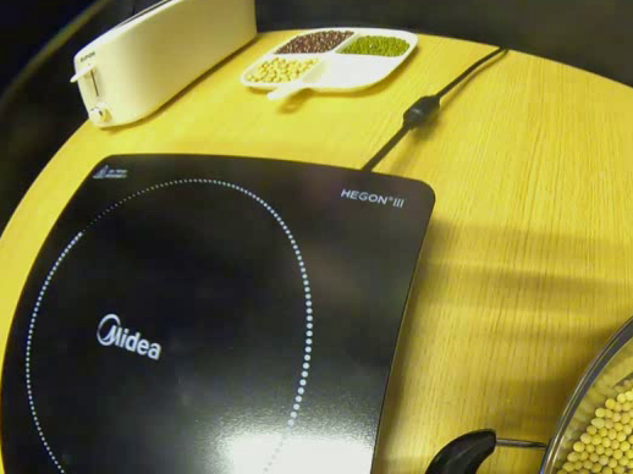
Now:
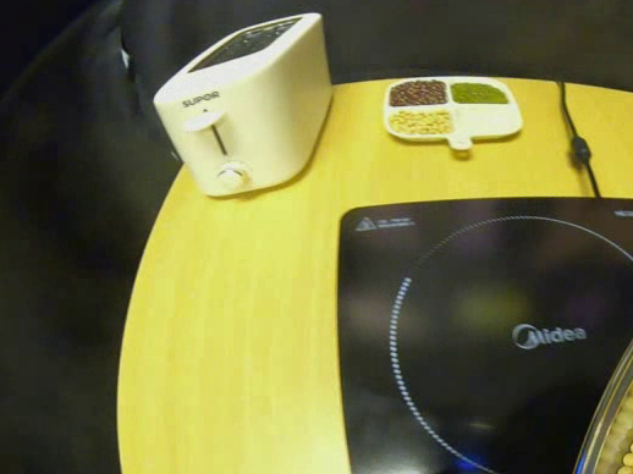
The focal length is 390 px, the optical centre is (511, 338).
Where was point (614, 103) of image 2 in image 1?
[564, 81]
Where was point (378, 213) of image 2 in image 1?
[121, 162]
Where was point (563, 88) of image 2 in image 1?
[502, 54]
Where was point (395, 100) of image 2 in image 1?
[283, 48]
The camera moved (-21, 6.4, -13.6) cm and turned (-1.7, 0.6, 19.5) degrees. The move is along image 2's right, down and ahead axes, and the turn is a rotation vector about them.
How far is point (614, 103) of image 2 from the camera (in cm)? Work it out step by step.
In image 1: (564, 81)
Lens distortion: too large to triangulate
Depth by eye ≈ 46.7 cm
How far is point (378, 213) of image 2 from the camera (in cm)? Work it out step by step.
In image 1: (121, 162)
Lens distortion: too large to triangulate
Depth by eye ≈ 26.5 cm
